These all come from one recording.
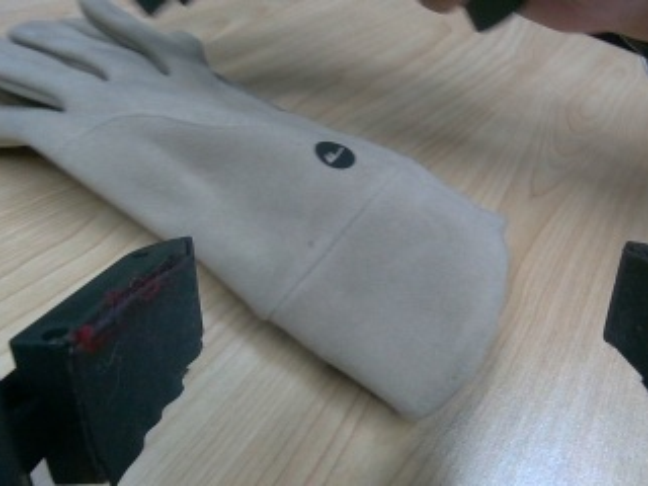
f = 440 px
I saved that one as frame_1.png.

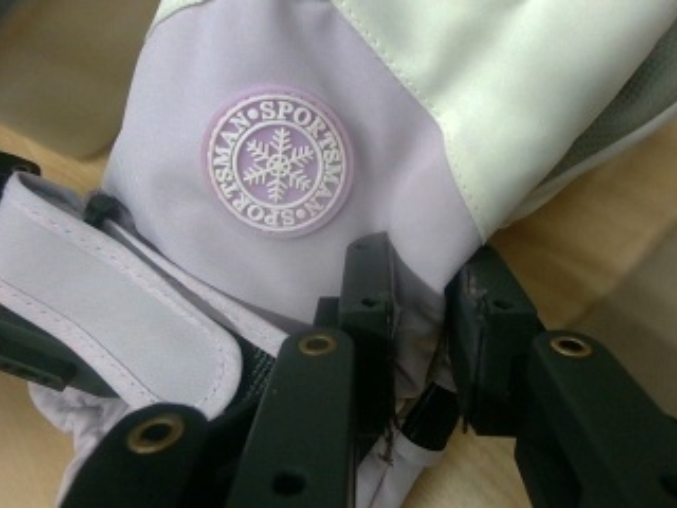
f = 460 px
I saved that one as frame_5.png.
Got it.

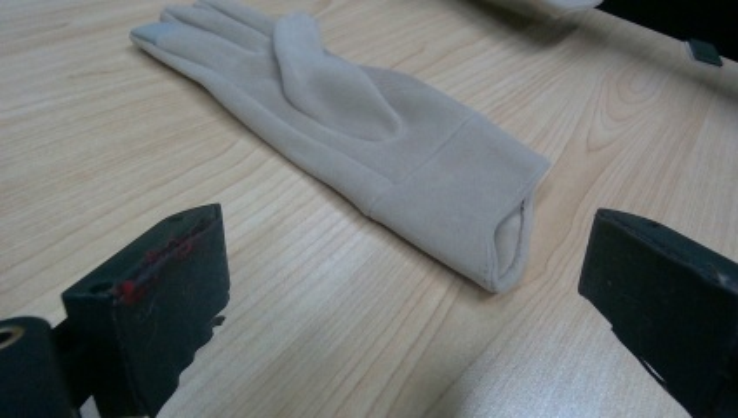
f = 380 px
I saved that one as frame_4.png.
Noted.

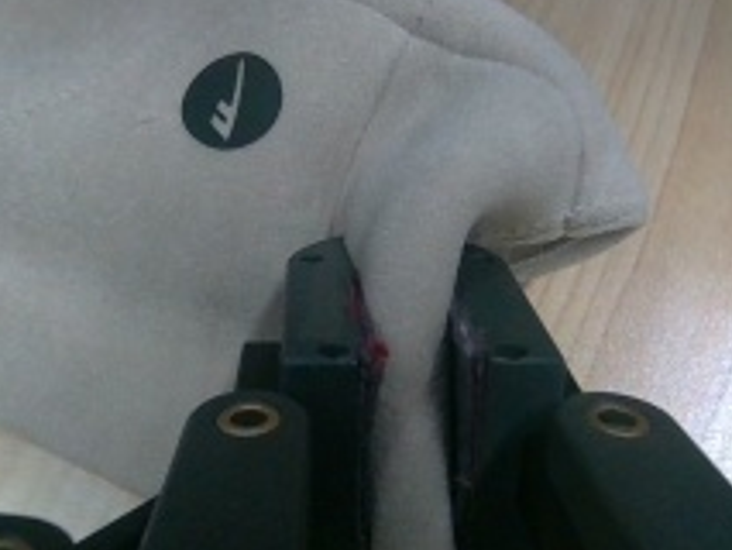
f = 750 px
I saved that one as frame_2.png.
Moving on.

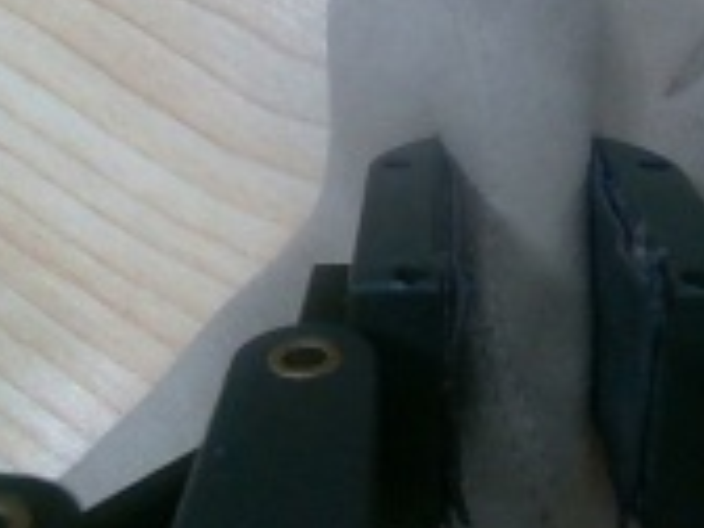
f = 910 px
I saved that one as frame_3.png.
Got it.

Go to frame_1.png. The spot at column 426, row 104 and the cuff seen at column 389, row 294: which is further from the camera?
the spot at column 426, row 104
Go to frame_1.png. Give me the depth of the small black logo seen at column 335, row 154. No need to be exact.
roughly 15 centimeters
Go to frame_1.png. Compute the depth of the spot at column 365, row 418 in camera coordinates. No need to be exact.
roughly 13 centimeters
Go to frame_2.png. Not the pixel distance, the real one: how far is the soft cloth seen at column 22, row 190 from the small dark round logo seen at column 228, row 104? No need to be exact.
roughly 4 centimeters
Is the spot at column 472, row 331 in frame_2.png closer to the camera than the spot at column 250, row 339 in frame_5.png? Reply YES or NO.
YES
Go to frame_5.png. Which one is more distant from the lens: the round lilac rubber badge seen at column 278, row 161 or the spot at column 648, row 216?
the spot at column 648, row 216
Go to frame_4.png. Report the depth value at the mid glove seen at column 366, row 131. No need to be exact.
roughly 20 centimeters
